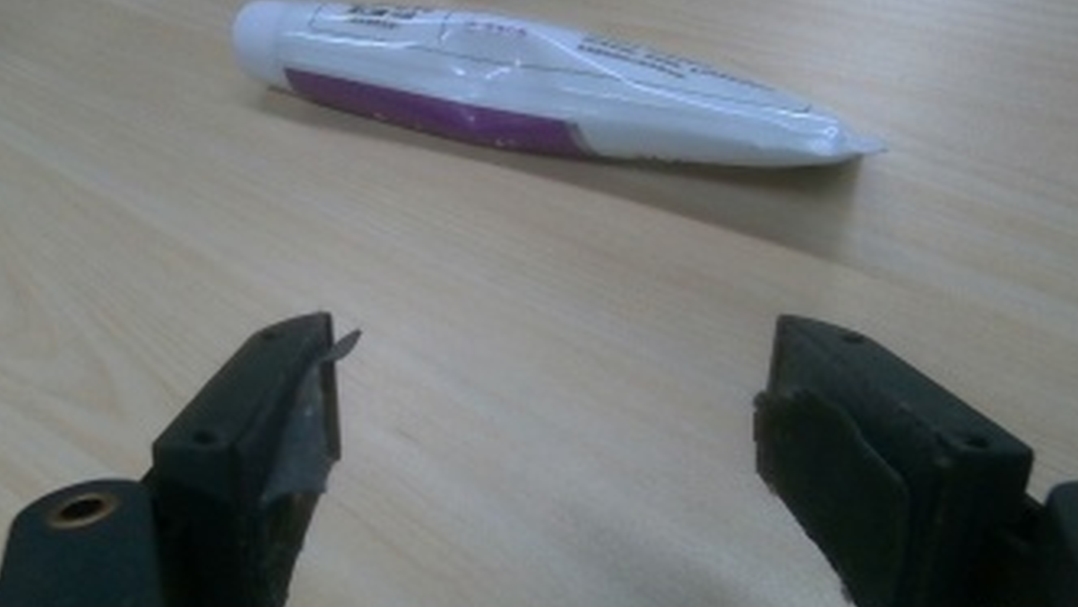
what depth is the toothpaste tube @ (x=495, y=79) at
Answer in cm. 20.2 cm.
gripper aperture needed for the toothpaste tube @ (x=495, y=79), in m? 0.034 m.
